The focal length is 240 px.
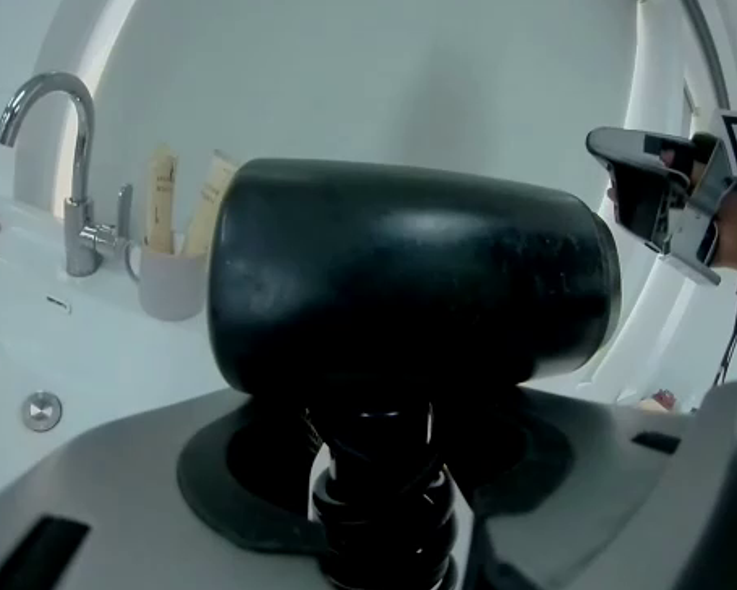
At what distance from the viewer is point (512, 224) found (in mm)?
72

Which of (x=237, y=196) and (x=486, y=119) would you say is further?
(x=486, y=119)

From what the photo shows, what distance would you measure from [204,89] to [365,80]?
32.8cm

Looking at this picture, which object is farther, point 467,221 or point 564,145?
point 564,145

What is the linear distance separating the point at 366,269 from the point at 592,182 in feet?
3.511

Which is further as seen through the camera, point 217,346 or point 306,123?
point 306,123

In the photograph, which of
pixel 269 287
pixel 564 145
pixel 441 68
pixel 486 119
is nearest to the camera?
pixel 269 287

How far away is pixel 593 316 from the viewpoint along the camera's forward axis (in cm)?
7.7

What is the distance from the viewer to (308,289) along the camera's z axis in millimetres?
69

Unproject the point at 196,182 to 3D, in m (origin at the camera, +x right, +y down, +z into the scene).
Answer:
(-0.356, -0.218, 0.409)

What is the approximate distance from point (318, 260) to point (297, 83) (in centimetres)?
51.0

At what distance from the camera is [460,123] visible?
46.4cm

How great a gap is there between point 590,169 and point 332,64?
91.6cm

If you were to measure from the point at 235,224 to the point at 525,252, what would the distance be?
0.094 m

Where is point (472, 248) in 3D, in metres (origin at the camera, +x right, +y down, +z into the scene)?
(0.032, -0.014, 0.071)

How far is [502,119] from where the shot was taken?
47.6 cm

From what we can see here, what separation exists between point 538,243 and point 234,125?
0.540m

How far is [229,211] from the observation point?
7.0cm

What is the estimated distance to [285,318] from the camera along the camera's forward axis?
0.070 metres

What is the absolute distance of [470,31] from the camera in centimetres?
35.2

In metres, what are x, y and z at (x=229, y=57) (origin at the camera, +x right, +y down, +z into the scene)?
(-0.282, -0.446, 0.303)

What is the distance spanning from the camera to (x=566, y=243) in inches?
2.87

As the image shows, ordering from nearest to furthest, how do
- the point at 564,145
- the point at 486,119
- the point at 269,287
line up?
the point at 269,287
the point at 486,119
the point at 564,145
